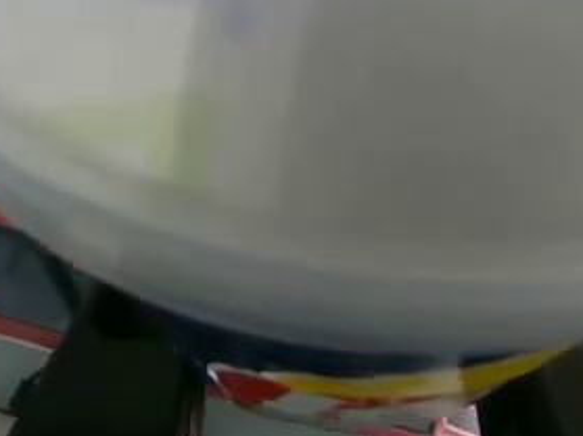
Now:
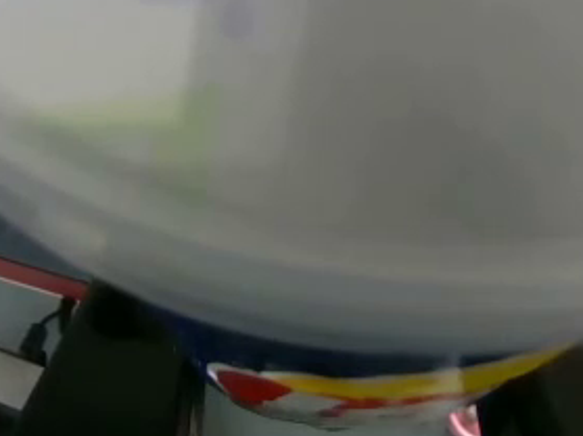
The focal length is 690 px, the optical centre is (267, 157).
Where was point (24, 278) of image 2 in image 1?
[13, 332]
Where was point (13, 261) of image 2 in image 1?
[3, 316]
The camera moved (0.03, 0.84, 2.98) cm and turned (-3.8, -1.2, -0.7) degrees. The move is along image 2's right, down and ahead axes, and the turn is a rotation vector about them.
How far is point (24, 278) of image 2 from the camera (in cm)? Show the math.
Match in image 1: (13, 332)
Lens distortion: small
Corrected for the turn = (13, 332) rotated by (3.8, 1.2, 0.7) degrees = (31, 280)
Parallax in x = 31 - 24 = 7 px, too small to triangulate
Depth by eye ~ 108.1 cm
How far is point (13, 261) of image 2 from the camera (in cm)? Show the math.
Match in image 1: (3, 316)
Lens distortion: small
Corrected for the turn = (3, 316) rotated by (3.8, 1.2, 0.7) degrees = (21, 264)
Parallax in x = 21 - 13 = 8 px, too small to triangulate
Depth by eye ~ 106.5 cm
